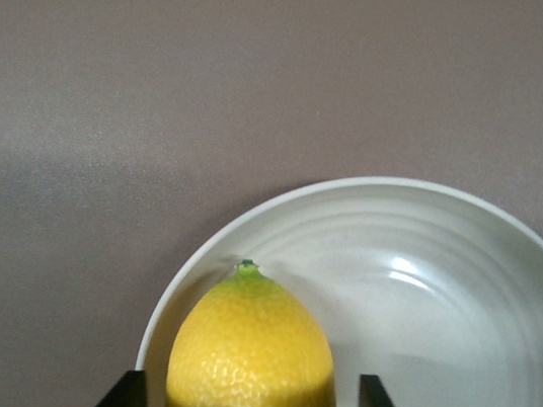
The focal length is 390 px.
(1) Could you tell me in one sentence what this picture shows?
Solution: A yellow lemon with a greenish tip sits on a pale round plate on a brownish-grey surface, with two dark gripper tips at the bottom edge.
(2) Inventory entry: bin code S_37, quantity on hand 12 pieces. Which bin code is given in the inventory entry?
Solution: The bin code is S_37.
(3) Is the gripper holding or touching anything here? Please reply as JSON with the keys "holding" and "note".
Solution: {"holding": null, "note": "The lemon is between the two jaws, but gaps are visible on both sides and no contact can be seen."}
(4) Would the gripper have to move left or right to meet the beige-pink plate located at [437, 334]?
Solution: Right
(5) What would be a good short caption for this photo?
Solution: Lemon on a pale plate
